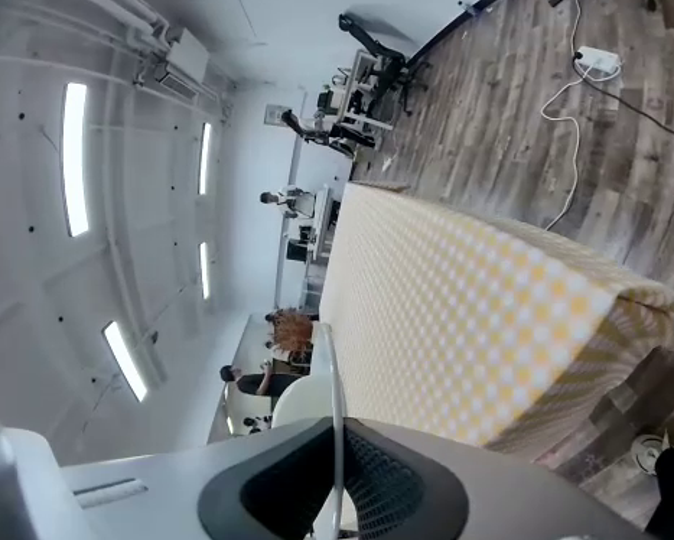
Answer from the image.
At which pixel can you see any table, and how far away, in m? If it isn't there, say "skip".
456,311, 0.21 m
